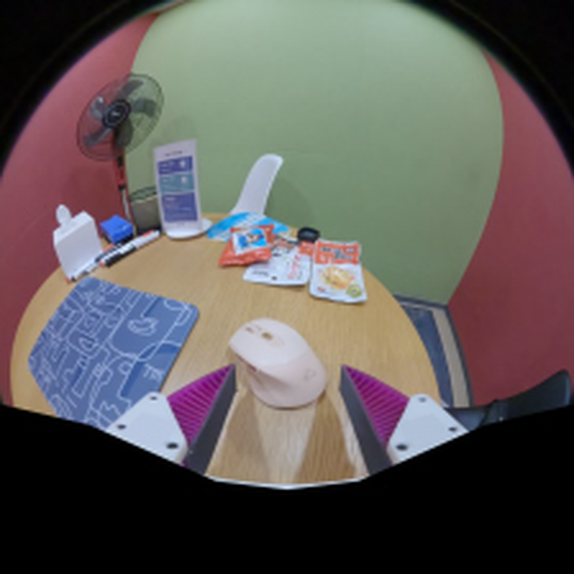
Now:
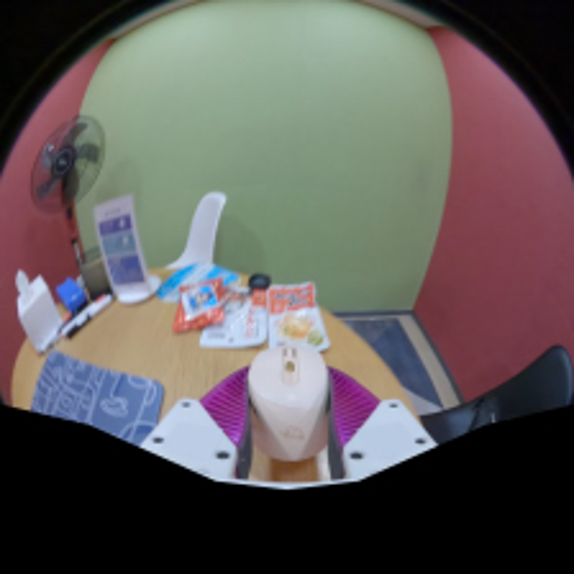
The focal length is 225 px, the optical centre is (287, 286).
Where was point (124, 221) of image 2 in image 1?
[185, 162]
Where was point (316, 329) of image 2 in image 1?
[356, 283]
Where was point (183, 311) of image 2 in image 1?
[232, 247]
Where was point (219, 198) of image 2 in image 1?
[275, 160]
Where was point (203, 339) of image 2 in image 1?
[247, 275]
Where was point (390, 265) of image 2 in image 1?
[434, 254]
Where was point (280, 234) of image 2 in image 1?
[331, 203]
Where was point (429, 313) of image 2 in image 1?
[462, 312]
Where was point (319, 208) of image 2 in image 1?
[372, 184]
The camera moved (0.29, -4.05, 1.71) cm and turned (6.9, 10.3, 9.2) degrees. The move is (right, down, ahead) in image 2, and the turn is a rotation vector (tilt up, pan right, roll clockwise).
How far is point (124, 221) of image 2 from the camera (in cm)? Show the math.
Match in image 1: (185, 162)
Lens distortion: too large to triangulate
Estimated depth: about 30.0 cm
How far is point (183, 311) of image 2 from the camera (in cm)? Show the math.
Match in image 1: (232, 247)
Lens distortion: too large to triangulate
Estimated depth: about 32.5 cm
